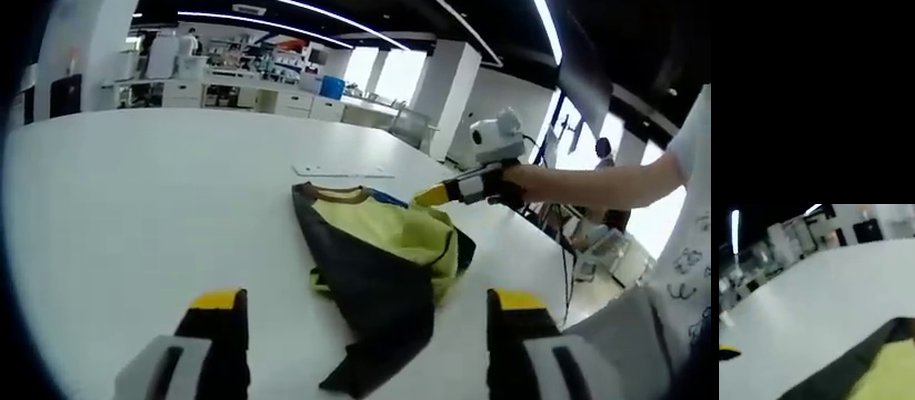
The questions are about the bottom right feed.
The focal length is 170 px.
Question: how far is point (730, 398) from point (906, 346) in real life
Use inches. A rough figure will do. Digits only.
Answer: 17

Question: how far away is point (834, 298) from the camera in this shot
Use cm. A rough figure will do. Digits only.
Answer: 53

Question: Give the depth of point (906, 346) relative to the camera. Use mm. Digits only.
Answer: 231

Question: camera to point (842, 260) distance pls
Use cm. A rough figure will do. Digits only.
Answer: 97

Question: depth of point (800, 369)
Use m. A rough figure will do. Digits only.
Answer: 0.32

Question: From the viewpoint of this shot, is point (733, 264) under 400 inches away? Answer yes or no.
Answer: yes

